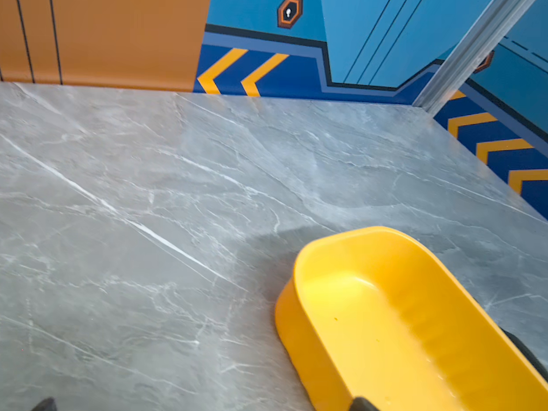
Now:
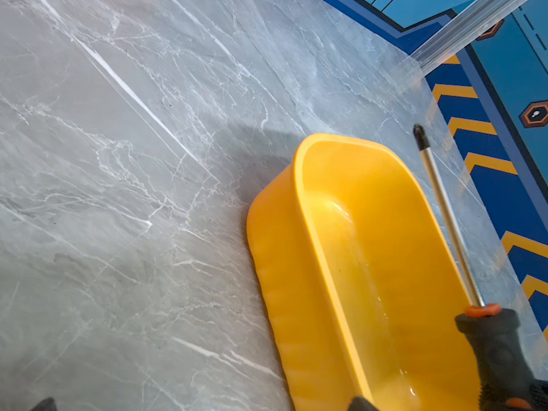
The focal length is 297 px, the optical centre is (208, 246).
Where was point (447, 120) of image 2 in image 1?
[473, 148]
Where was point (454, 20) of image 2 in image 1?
[445, 65]
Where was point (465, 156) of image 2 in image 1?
[506, 176]
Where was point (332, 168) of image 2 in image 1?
[340, 255]
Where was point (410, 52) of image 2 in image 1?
[411, 102]
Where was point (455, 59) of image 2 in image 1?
[460, 93]
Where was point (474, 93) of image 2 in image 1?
[492, 117]
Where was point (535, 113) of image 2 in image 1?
out of view
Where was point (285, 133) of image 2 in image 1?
[297, 228]
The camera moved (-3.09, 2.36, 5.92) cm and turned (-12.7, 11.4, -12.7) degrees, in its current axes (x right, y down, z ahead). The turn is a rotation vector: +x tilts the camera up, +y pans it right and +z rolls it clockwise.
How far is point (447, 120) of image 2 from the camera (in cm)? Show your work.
Match in image 1: (473, 148)
Lens distortion: small, but non-square pixels can throw off triangulation
Depth ≈ 66.4 cm
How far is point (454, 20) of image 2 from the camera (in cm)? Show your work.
Match in image 1: (445, 65)
Lens distortion: small, but non-square pixels can throw off triangulation
Depth ≈ 62.9 cm
